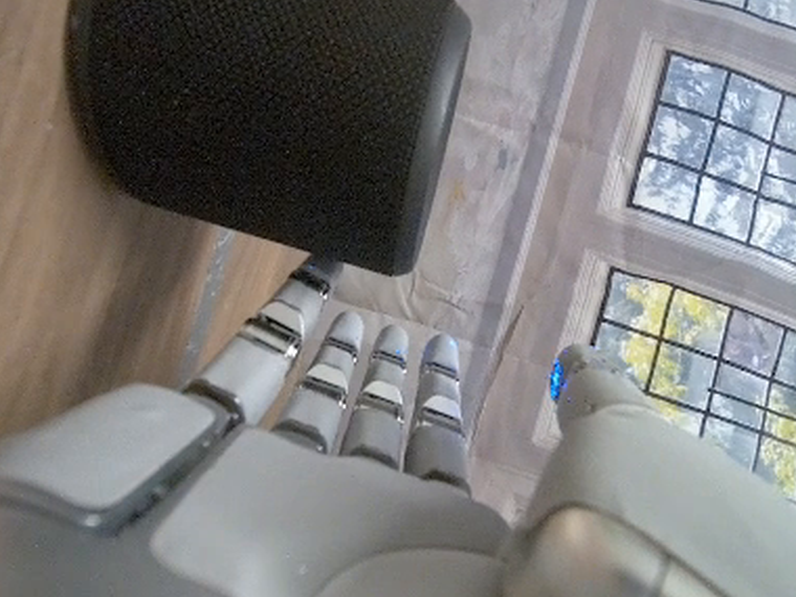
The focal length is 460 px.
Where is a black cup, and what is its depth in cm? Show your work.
Position in the image: (271, 97)
Edges: (65, 43), (444, 142)
Size in pixels = sqrt((444 - 65)^2 + (142 - 43)^2) = 392 px
True size ≈ 10.2 cm
Distance = focal length * true size / size in pixels = 460 * 10.2 / 392 = 12.0 cm
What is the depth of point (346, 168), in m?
0.13
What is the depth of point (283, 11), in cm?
12.3
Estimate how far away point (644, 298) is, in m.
0.48
